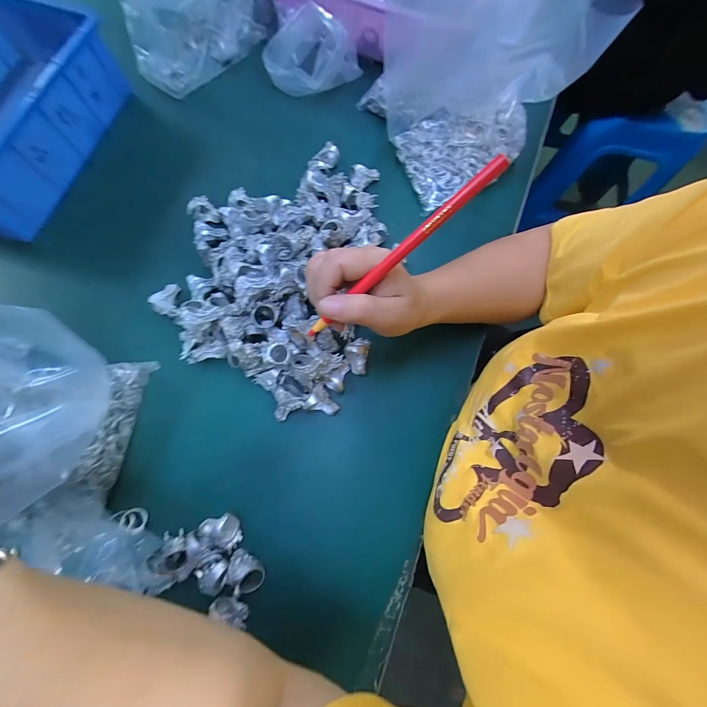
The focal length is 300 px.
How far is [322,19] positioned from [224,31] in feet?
0.585

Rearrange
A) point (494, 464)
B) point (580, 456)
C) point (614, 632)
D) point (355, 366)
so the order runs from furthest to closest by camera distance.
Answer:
point (355, 366), point (494, 464), point (580, 456), point (614, 632)

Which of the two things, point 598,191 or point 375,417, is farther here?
point 598,191

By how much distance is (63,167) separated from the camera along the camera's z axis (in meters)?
0.387

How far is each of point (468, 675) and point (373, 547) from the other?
17.0 centimetres

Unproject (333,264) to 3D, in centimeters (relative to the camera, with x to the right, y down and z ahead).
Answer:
(-1.4, -6.1, 20.8)

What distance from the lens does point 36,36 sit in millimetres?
418

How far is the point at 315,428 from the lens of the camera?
0.329 meters

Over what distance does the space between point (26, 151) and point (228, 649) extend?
0.535 meters

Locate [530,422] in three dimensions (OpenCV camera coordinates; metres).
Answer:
(0.126, 0.049, 0.216)

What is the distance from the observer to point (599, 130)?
719 mm

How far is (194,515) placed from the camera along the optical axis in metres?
0.307

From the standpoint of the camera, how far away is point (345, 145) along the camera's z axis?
0.423 meters

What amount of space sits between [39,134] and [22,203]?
83 mm

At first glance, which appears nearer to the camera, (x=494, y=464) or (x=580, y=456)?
(x=580, y=456)

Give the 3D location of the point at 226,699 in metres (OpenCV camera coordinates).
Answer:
(-0.065, 0.176, 0.154)

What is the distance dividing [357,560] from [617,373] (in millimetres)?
273

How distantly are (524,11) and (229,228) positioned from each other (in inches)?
13.63

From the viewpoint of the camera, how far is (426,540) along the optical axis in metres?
0.235

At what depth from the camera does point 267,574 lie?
287 millimetres

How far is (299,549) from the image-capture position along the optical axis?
299mm

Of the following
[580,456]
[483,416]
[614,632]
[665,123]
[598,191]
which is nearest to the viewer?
[614,632]

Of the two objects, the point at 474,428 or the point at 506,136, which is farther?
the point at 506,136
